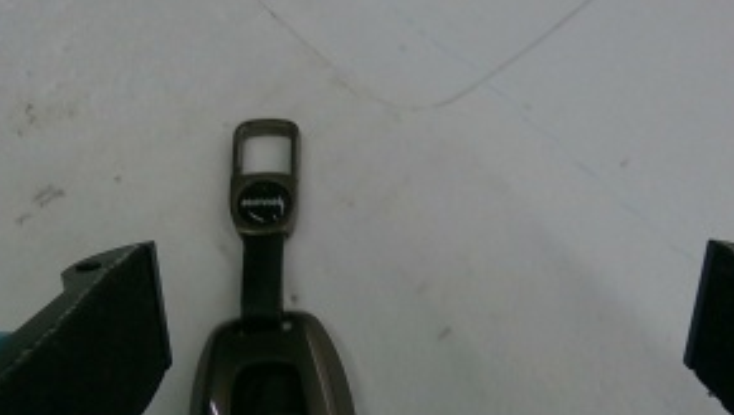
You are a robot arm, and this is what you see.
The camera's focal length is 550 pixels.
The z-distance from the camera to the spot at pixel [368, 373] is 150 millimeters.
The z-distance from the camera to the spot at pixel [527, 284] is 164 millimeters.
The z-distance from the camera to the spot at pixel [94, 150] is 177 millimeters.
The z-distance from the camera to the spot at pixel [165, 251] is 162 millimeters.
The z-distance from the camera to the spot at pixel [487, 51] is 205 millimeters.
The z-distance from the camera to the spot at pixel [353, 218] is 171 millimeters.
